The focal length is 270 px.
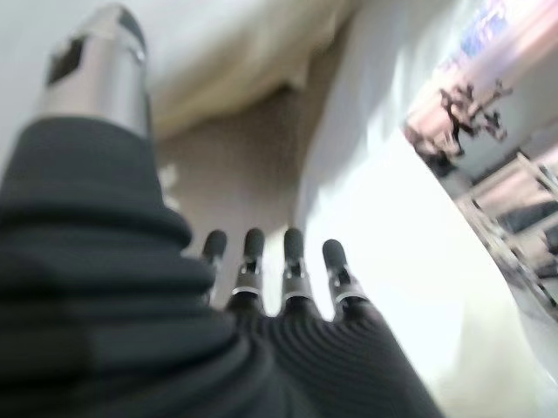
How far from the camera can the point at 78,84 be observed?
0.069 metres

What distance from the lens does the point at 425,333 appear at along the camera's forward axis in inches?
19.82

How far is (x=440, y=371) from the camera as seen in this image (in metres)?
0.529

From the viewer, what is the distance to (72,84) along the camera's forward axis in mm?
69
